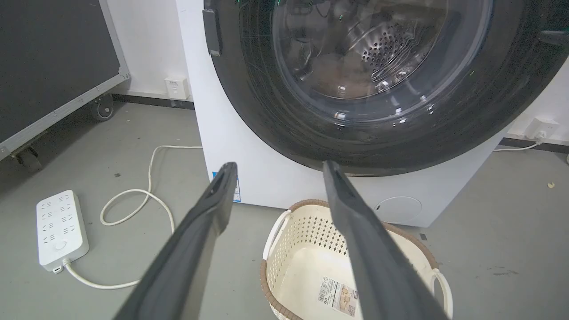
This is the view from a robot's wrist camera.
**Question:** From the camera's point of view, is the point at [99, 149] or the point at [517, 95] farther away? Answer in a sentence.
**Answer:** Between the point at [517, 95] and the point at [99, 149], the more distant from the lens is the point at [99, 149].

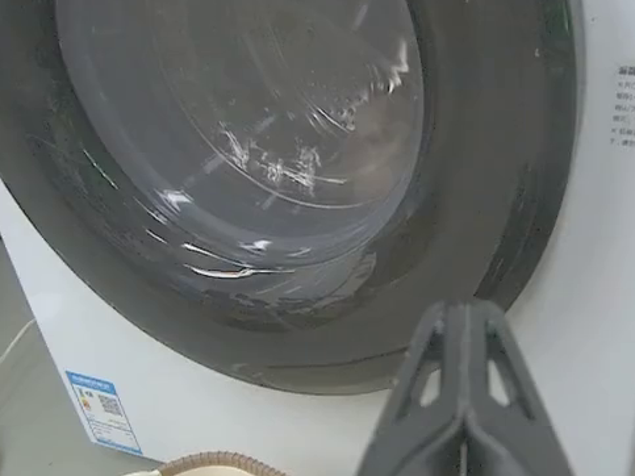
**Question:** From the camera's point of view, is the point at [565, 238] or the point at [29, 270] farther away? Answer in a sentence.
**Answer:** Between the point at [29, 270] and the point at [565, 238], the more distant from the lens is the point at [29, 270].

